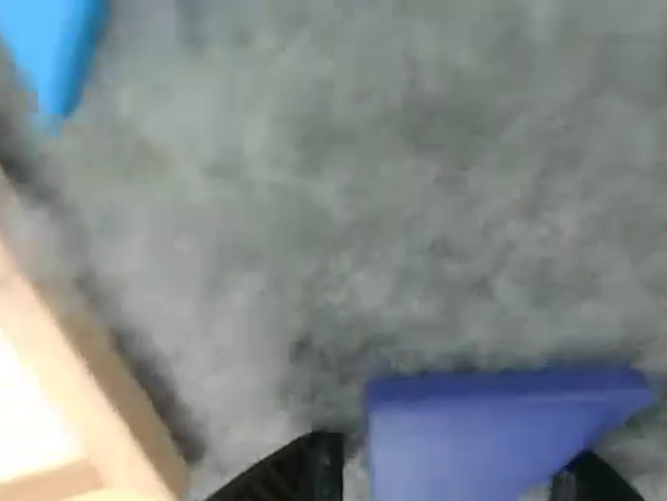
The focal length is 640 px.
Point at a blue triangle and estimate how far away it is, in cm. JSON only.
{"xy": [460, 444], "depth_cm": 10.5}
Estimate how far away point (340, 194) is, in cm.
9.1
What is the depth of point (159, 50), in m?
0.082
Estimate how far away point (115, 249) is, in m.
0.096
